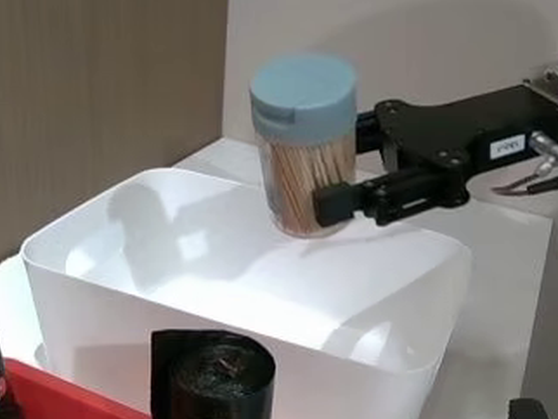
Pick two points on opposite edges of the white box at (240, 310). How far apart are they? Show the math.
Physical span ≈ 29.3 cm
Opposite edges: (27, 239), (434, 375)
Span in the image = √((434 − 27)² + (375 − 239)²) = 429 px
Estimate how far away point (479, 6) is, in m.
0.841
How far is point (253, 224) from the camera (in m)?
0.615
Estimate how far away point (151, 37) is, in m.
0.799
